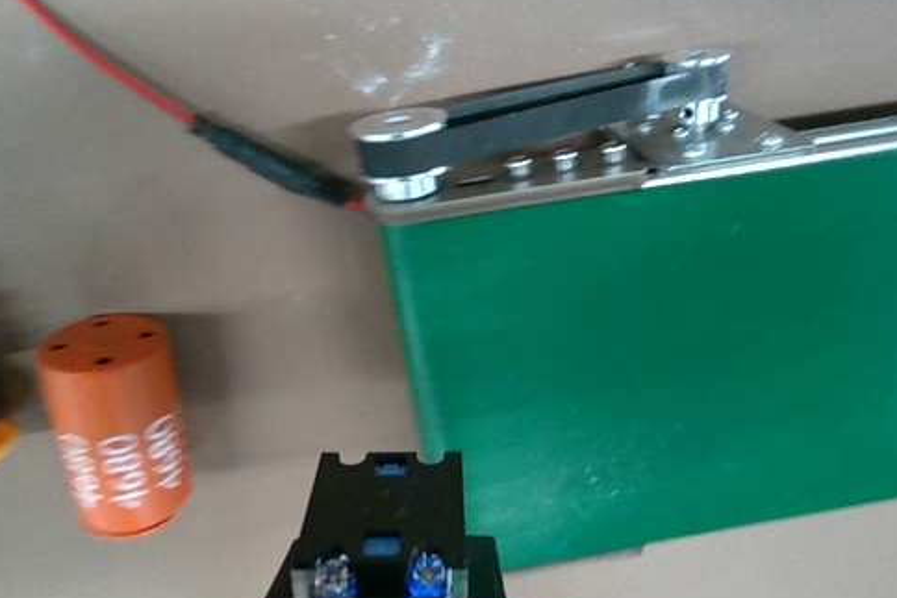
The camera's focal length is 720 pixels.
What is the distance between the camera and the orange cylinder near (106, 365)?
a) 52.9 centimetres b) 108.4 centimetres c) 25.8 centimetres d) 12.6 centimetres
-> c) 25.8 centimetres
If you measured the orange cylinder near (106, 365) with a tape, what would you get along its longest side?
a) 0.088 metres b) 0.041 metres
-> a) 0.088 metres
